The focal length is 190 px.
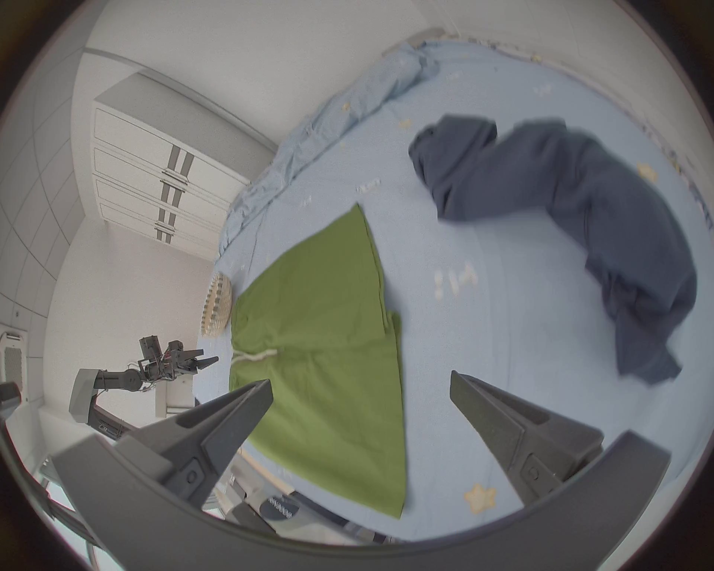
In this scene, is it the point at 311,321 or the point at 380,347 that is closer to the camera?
the point at 380,347

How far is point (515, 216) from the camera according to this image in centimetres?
17.6

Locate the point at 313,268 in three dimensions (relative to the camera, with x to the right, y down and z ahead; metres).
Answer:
(-0.083, -0.033, 0.370)

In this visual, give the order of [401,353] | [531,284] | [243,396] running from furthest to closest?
[401,353]
[531,284]
[243,396]

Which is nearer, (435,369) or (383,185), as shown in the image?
(435,369)

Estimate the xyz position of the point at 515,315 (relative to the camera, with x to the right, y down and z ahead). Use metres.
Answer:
(0.157, 0.029, 0.155)

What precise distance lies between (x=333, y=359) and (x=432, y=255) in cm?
19.8

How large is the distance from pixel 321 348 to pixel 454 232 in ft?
0.800

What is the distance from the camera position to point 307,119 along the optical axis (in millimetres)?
639

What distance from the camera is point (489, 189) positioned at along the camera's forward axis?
0.472 feet

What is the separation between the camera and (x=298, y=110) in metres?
1.156

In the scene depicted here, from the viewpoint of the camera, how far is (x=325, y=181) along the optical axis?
477 mm

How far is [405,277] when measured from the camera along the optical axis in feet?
0.811

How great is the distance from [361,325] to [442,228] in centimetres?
16.4

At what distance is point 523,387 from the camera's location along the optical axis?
0.423ft

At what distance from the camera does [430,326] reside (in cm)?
20.7

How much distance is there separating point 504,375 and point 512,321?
0.052m

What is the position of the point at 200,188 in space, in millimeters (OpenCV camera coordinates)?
(-1233, -774, 1174)

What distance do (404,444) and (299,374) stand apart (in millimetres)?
190

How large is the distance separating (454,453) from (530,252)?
0.727 ft

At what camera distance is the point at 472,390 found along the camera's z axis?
70 mm

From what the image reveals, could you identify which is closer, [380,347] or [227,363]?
[380,347]

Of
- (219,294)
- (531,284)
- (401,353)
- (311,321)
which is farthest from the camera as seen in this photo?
(219,294)
